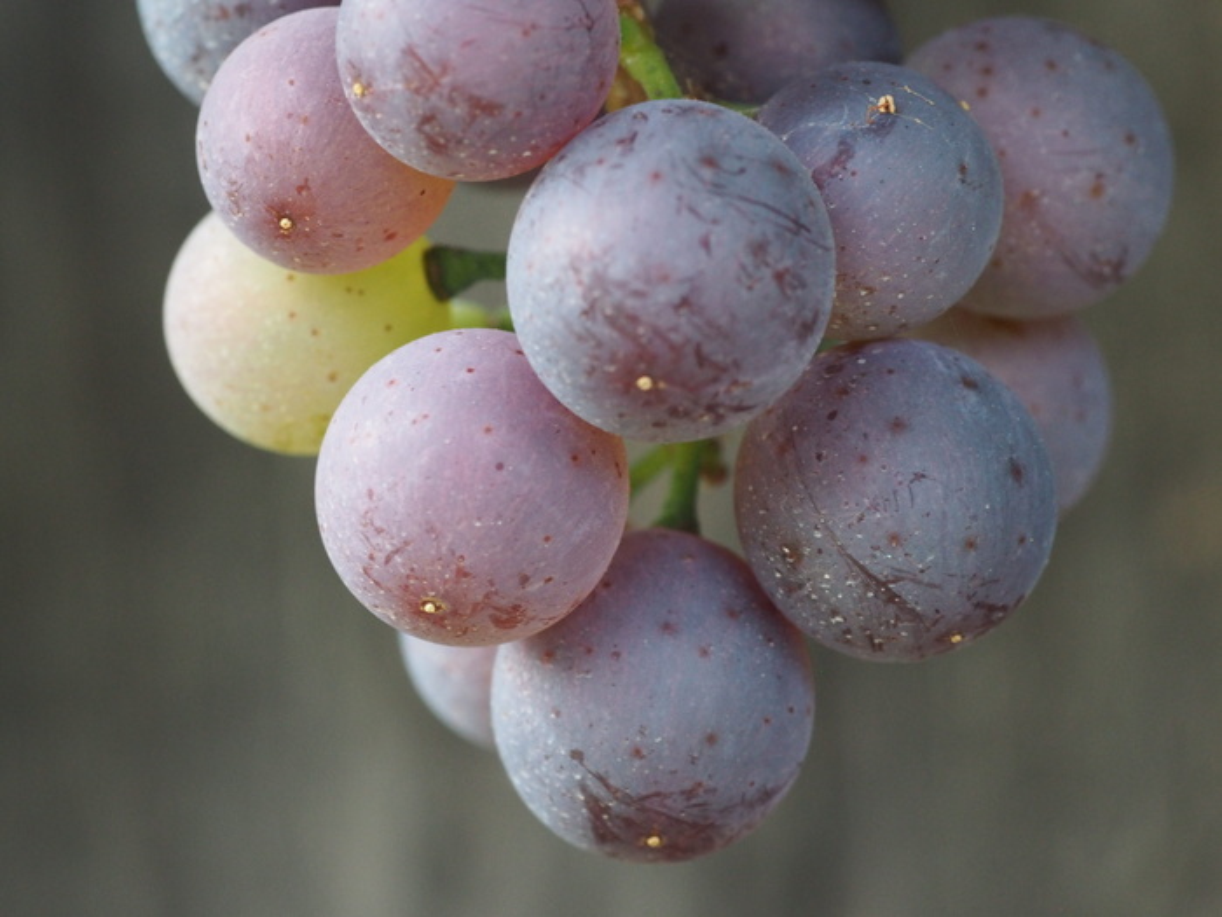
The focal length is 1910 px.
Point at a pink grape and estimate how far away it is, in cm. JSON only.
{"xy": [466, 493], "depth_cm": 7.9}
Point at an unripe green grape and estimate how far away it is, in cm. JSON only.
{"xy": [283, 332], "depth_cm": 9.5}
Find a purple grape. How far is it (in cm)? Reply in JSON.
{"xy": [671, 271], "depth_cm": 7.4}
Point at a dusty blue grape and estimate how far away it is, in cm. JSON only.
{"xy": [657, 704], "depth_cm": 8.7}
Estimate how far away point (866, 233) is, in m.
0.083
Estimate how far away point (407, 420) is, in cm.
8.0
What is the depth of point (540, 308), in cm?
7.7
